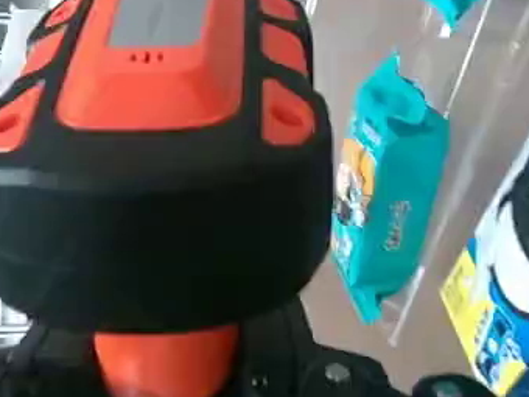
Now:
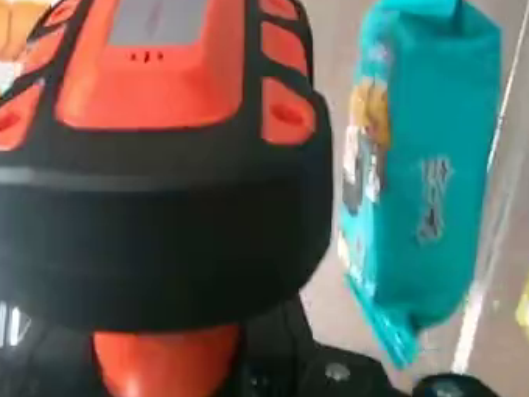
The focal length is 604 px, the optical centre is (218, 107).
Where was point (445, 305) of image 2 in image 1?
[398, 284]
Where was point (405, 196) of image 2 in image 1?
[379, 224]
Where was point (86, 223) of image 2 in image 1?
on the gripper
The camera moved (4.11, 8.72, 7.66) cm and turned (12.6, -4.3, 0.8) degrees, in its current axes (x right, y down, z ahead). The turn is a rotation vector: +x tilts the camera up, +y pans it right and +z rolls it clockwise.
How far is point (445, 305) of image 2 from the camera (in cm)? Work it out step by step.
Match in image 1: (398, 284)
Lens distortion: small
Corrected for the turn = (398, 284) rotated by (-12.6, 4.3, -0.8) degrees = (473, 445)
Disparity in y = 445 - 305 = 140 px
Pixels from centre = 445 - 107 = 338 px
Depth = (focal length × move down - pixels from centre × move ahead) / disparity = (604 × 8.72 - 338 × 7.66) / 140 = (5266.88 - 2589.08) / 140 = 2677.8 / 140 = 19.1 cm
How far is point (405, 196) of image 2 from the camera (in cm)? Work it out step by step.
Match in image 1: (379, 224)
Lens distortion: small
Corrected for the turn = (379, 224) rotated by (-12.6, 4.3, -0.8) degrees = (445, 372)
Disparity in y = 372 - 196 = 176 px
Pixels from centre = 372 - 107 = 265 px
Depth = (focal length × move down - pixels from centre × move ahead) / disparity = (604 × 8.72 - 265 × 7.66) / 176 = (5266.88 - 2029.9) / 176 = 3236.98 / 176 = 18.4 cm
